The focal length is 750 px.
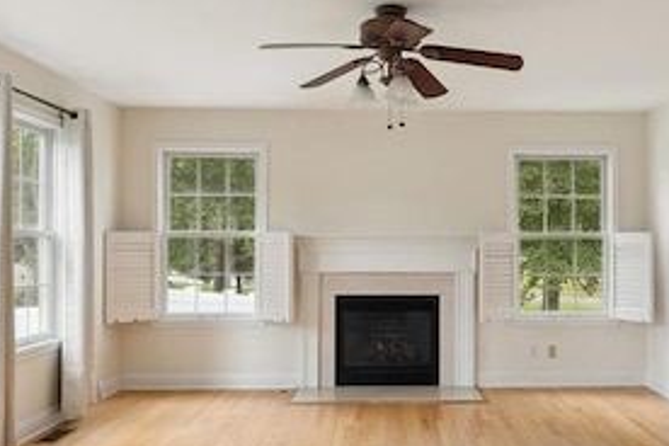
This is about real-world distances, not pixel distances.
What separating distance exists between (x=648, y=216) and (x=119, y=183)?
185 inches

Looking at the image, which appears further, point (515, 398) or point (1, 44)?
point (515, 398)

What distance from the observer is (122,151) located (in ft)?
22.3

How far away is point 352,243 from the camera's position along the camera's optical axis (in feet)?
21.3

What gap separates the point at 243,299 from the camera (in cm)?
674

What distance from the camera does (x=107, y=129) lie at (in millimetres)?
6496

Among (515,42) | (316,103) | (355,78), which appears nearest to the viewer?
(515,42)

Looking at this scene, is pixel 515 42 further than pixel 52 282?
No

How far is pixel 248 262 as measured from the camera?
265 inches

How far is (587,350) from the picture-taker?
21.3 feet

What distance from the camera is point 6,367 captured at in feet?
14.8

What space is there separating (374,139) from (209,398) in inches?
104

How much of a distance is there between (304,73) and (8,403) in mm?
2769

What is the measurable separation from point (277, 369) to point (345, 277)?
39.9 inches

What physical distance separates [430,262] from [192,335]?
2.19m

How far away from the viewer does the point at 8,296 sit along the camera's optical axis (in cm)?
452

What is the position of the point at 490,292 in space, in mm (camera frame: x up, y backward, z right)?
(-608, -6425, 1383)

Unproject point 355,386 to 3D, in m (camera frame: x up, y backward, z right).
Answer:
(-1.46, -6.63, 0.20)

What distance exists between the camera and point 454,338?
659 centimetres

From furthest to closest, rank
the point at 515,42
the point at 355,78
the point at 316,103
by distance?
the point at 316,103 > the point at 355,78 > the point at 515,42

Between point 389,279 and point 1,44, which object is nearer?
point 1,44

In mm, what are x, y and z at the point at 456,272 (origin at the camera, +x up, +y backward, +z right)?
(-443, -6516, 1097)

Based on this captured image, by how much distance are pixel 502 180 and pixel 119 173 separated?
11.1ft
